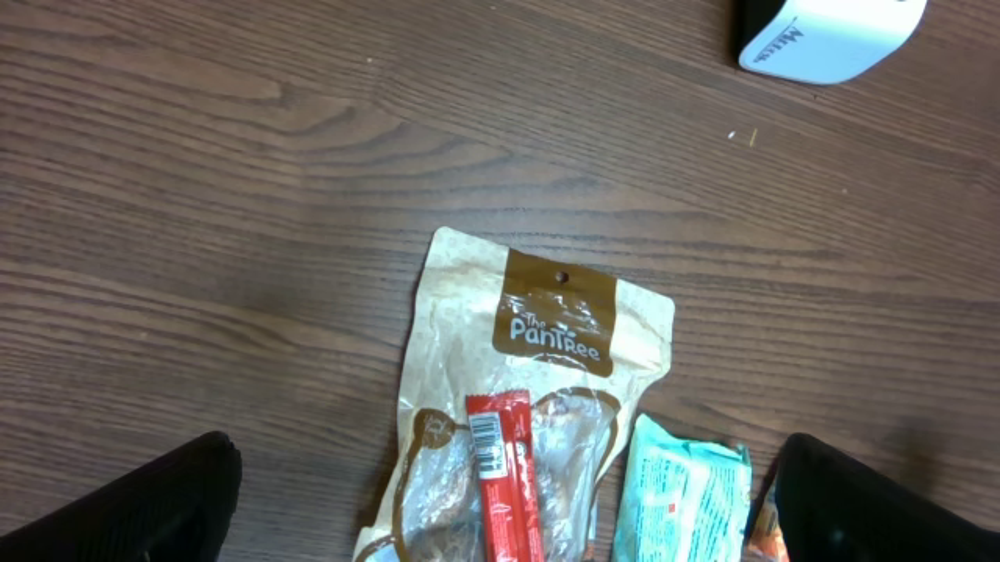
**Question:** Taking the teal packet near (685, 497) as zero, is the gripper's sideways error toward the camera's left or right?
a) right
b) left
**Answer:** b

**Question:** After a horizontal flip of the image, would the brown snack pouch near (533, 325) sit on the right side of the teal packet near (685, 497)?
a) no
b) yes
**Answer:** b

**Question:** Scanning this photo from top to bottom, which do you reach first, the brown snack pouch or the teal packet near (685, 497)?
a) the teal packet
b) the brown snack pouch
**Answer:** b

